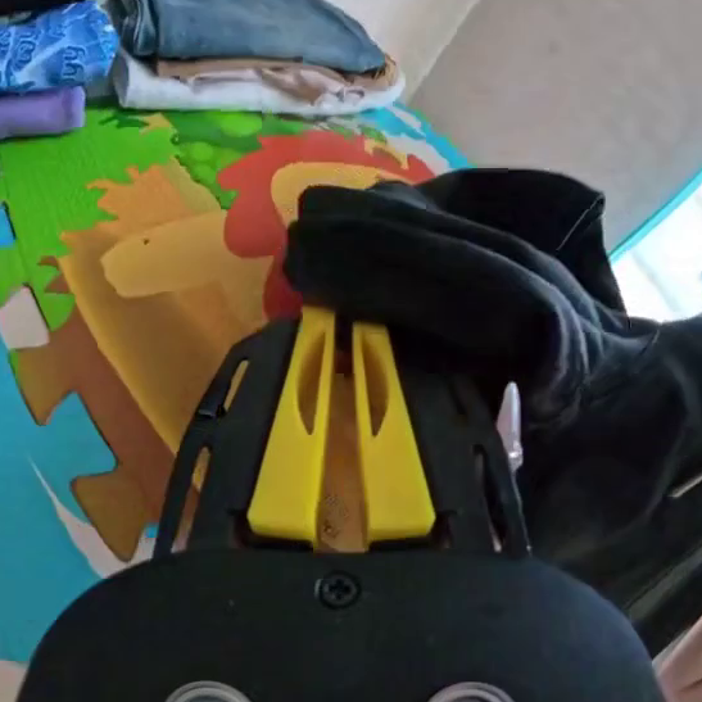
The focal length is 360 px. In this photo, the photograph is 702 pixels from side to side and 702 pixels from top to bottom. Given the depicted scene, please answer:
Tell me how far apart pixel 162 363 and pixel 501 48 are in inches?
61.34

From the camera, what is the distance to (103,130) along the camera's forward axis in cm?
25.7

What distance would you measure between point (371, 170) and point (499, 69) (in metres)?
1.178

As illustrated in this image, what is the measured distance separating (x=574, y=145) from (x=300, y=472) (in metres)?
1.535

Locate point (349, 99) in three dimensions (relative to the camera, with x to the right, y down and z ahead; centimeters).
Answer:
(-0.1, -35.2, 43.1)

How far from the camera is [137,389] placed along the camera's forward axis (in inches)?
7.68

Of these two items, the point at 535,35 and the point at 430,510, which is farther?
the point at 535,35

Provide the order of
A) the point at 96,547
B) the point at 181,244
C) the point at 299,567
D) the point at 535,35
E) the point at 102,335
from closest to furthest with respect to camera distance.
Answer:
1. the point at 299,567
2. the point at 96,547
3. the point at 102,335
4. the point at 181,244
5. the point at 535,35

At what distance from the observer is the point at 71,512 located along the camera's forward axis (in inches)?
5.82

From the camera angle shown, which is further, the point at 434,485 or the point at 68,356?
the point at 68,356

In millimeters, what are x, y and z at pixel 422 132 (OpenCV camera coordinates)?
(134, -396, 579)

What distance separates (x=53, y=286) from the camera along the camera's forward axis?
0.620 feet

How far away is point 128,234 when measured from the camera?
0.232 m

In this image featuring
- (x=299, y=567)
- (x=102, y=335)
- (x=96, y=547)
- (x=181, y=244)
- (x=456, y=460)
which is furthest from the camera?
(x=181, y=244)

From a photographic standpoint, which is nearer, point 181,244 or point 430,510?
point 430,510

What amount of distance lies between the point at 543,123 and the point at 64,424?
157.3 centimetres

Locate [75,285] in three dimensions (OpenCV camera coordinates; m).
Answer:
(-0.185, -0.038, 0.198)

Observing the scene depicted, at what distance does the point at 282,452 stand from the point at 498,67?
158.0cm

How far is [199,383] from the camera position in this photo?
216mm

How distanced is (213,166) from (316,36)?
0.255 metres

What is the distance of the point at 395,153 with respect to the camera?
1.589 ft

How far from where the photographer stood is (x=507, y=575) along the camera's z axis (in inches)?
2.01

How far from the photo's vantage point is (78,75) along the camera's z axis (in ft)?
0.608
